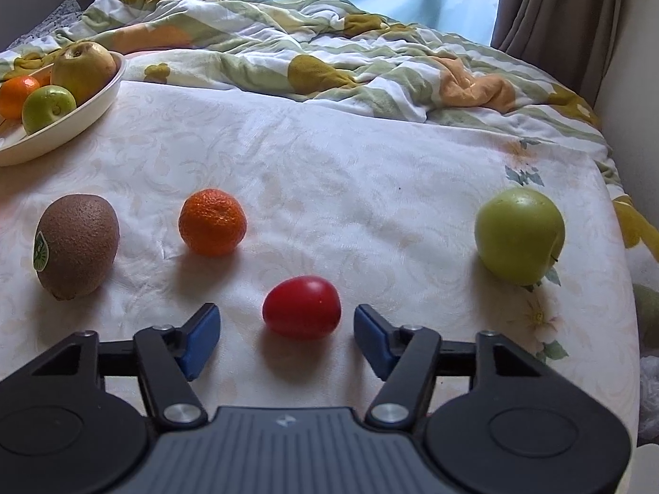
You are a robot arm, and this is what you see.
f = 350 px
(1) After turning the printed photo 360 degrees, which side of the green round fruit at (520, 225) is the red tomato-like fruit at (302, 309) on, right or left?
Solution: Left
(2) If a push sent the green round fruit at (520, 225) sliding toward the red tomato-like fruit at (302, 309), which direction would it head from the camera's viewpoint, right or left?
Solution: Left
